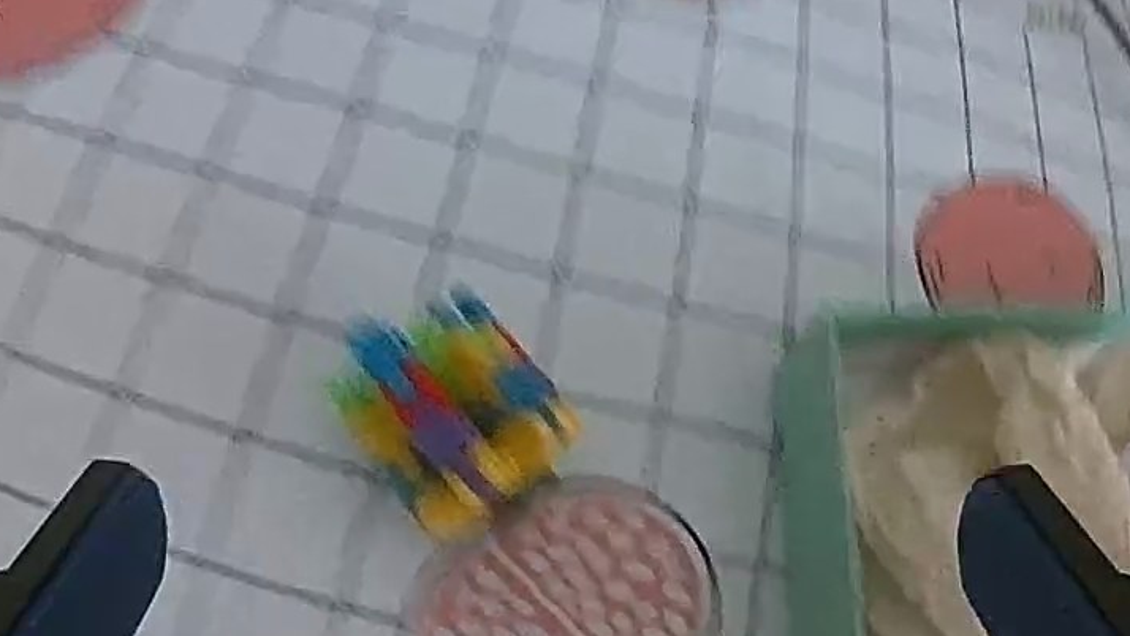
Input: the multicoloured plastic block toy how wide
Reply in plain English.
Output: My estimate is 36 mm.
